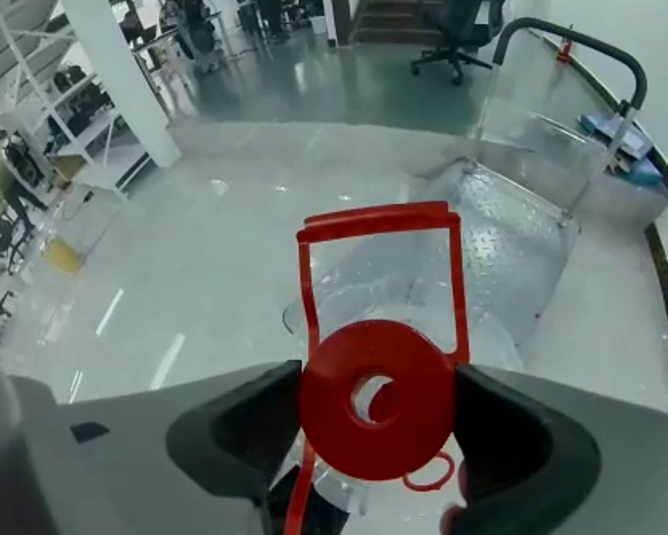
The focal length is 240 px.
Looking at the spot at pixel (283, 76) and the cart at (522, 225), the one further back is the spot at pixel (283, 76).
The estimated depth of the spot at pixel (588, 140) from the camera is 0.46 meters.
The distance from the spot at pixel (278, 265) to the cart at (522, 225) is 1.06 meters.
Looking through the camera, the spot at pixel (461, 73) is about 1.18 meters away.
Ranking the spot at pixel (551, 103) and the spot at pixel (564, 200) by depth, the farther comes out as the spot at pixel (551, 103).
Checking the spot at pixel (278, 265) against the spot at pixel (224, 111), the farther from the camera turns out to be the spot at pixel (224, 111).
